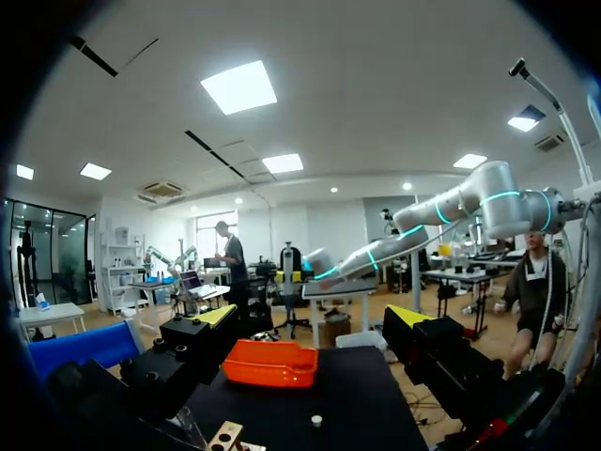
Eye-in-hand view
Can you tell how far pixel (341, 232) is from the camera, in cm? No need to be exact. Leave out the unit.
535

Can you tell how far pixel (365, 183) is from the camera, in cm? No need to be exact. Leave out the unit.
426

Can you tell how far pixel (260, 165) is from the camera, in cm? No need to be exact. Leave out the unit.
319

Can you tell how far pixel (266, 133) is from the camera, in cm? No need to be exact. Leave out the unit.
229

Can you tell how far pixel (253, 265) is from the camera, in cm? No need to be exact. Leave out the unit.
454

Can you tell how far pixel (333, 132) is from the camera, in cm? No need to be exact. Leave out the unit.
240

